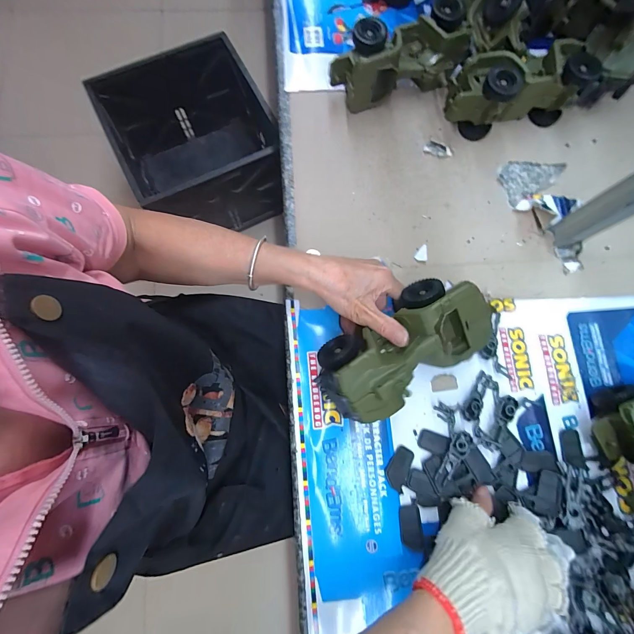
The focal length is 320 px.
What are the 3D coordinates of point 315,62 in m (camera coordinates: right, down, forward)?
(-0.002, -0.376, 0.480)

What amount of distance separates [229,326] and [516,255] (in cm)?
42.1

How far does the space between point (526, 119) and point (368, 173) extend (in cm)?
25.3

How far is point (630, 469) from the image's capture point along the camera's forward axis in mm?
388

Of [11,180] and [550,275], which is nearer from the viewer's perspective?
[11,180]

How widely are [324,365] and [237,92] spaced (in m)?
1.069

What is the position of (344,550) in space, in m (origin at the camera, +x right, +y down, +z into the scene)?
(0.031, 0.256, 0.356)

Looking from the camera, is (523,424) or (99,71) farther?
(99,71)

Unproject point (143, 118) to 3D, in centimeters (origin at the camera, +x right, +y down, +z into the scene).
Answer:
(-58.4, -66.7, 109.4)

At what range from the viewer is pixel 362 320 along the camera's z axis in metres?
0.339

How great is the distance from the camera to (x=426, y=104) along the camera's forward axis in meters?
0.483

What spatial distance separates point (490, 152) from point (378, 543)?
0.531 meters

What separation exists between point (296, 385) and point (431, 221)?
11.18 inches

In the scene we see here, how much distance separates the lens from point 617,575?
13.04 inches

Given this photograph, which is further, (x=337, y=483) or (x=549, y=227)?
(x=549, y=227)

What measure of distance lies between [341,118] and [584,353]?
453 mm

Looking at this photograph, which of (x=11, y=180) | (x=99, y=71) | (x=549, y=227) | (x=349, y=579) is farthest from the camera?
(x=99, y=71)

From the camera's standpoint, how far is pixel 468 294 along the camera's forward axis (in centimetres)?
32.0

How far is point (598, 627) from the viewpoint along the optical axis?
0.332m

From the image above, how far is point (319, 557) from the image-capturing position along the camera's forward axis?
35.5 cm

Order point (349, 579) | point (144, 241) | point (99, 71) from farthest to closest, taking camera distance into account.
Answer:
point (99, 71)
point (349, 579)
point (144, 241)

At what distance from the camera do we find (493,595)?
27.2 centimetres

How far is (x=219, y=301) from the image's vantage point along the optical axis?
0.513 meters
